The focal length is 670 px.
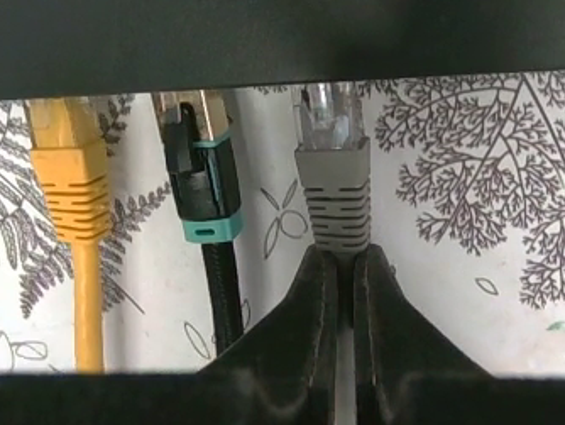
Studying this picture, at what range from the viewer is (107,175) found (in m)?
0.151

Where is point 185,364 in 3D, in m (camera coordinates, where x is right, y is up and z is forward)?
(-0.025, -0.039, 0.177)

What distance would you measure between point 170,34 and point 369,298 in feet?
0.181

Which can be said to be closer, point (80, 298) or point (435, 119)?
point (435, 119)

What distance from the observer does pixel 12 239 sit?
0.178 metres

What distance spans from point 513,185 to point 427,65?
0.046m

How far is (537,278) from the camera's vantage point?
14.3 centimetres

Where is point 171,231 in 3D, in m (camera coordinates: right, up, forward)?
(-0.026, -0.004, 0.164)

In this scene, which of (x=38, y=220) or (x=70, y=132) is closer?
(x=70, y=132)

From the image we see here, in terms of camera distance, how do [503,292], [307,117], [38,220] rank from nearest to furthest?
1. [307,117]
2. [503,292]
3. [38,220]

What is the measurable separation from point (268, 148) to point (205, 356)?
0.059 metres

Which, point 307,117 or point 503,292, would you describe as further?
point 503,292

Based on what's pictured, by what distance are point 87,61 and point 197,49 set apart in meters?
0.021

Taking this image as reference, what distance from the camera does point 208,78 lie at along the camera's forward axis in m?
0.115

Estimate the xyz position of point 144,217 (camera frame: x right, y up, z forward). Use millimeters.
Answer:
(-33, -1, 165)

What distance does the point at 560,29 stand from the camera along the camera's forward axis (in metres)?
0.096

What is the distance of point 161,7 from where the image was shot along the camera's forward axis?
112 millimetres

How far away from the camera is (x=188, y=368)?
0.177 meters

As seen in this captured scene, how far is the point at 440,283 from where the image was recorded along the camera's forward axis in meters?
0.149

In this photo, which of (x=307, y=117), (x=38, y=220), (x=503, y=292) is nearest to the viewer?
(x=307, y=117)

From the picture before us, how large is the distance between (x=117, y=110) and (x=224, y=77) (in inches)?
2.02

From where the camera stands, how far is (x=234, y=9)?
0.356 ft

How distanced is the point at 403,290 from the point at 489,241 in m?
0.023
